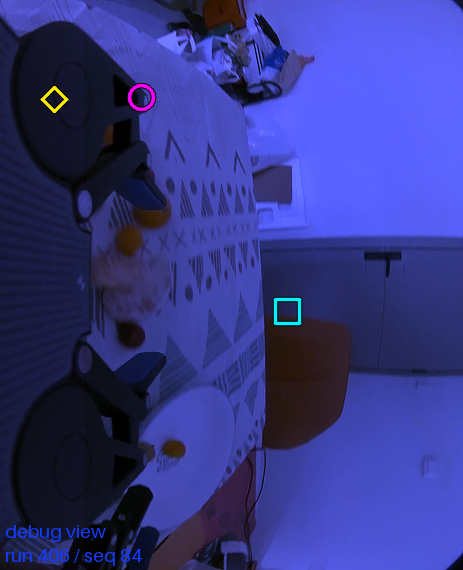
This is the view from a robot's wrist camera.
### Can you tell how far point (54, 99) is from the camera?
Close to 3.9 cm.

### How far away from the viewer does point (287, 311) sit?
Depth: 175.4 cm.

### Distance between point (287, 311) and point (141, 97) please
Close to 175.8 cm.

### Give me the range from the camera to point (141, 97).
Roughly 7.8 cm from the viewpoint.

